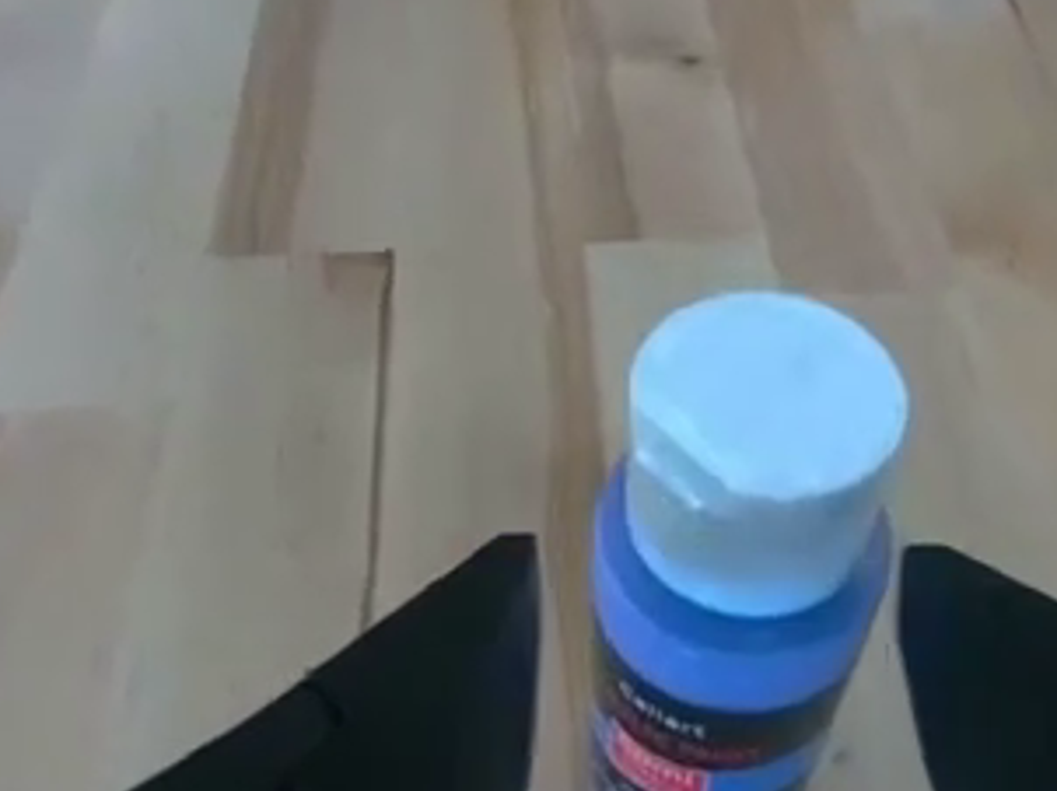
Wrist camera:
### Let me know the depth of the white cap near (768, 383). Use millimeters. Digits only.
109

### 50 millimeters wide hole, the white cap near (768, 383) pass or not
Yes.

